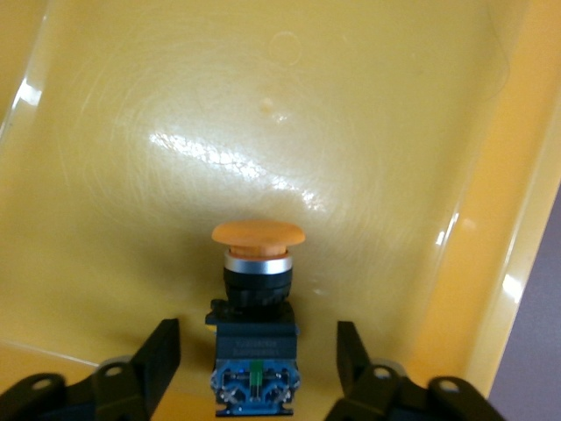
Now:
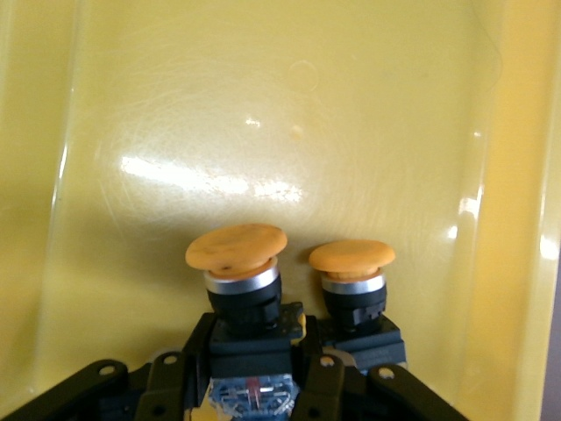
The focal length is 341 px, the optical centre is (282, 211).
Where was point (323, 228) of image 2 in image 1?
[274, 210]
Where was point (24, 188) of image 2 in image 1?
out of view
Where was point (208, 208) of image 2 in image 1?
[157, 164]
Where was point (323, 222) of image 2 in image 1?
[275, 204]
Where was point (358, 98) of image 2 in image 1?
[341, 83]
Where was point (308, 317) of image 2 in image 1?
on the gripper
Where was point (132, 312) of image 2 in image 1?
[59, 253]
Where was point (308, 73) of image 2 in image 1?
[291, 46]
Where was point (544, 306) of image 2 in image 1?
[496, 344]
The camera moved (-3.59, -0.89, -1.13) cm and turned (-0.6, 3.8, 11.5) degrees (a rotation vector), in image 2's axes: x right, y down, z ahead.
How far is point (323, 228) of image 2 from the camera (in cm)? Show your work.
Same point in image 1: (274, 210)
Lens distortion: small
Without the rotation = (274, 210) rotated by (0.6, -3.8, -11.5) degrees = (251, 210)
Shift in x = 251 − 323 = -72 px
Pixels from centre = 251 − 282 = -31 px
Depth = (focal length × move right − pixels from centre × move ahead) / shift = (341 × (-3.59) − (-31) × (-1.13)) / (-72) = (-1224.19 − 35.03) / (-72) = -1259.22 / (-72) = 17.5 cm
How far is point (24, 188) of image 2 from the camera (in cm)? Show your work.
Same point in image 1: out of view, so can't triangulate
Estimated depth ≈ 13.8 cm
